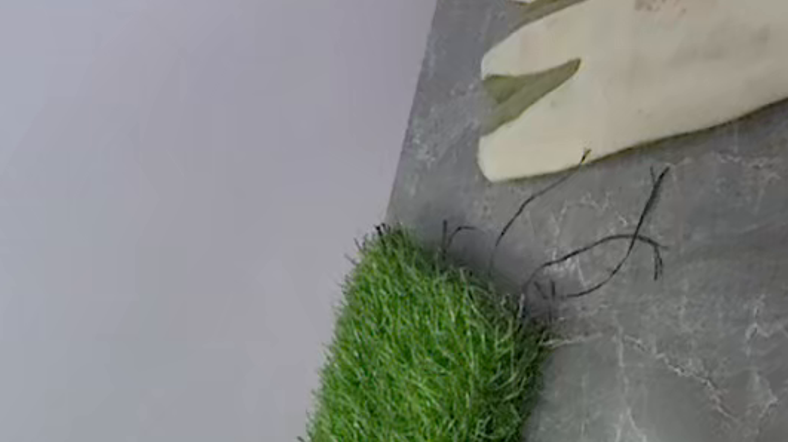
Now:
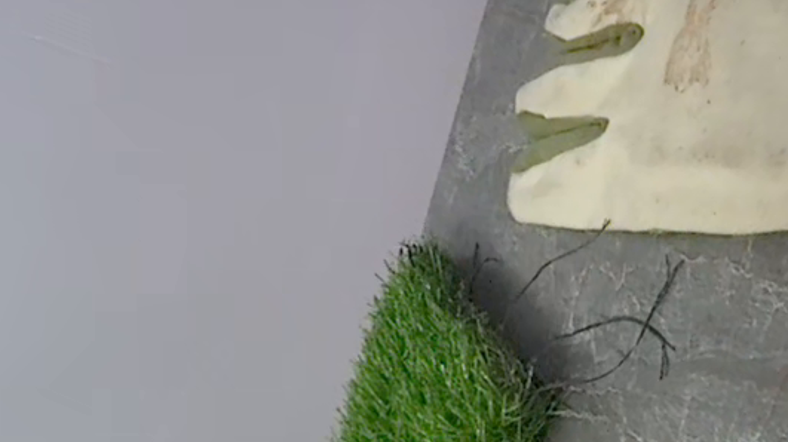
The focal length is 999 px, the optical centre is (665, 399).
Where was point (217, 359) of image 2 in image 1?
[176, 374]
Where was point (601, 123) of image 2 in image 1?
[573, 64]
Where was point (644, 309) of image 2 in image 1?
[632, 222]
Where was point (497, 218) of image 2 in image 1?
[466, 189]
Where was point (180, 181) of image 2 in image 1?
[134, 192]
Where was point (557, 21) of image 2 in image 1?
out of view
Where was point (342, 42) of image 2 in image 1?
[293, 51]
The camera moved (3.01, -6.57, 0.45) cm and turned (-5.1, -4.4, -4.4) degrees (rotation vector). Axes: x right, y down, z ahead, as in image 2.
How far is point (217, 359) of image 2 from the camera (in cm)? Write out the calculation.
Match in image 1: (176, 374)
Lens distortion: small
With the camera's turn undone = (176, 374) rotated by (5.1, 4.4, 4.4) degrees = (271, 253)
Parallax in y = 253 - 359 = -106 px
Pixels from centre = 253 - 399 = -146 px
Depth = (focal length · move down - pixels from centre · move ahead) / parallax = (999 · (-6.57) - (-146) · 0.45) / (-106) = (-6563.43 - (-65.7)) / (-106) = -6497.73 / (-106) = 61.3 cm
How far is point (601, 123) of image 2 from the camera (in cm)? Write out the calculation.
Match in image 1: (573, 64)
Lens distortion: small, but non-square pixels can throw off triangulation
Estimated depth ≈ 40.4 cm
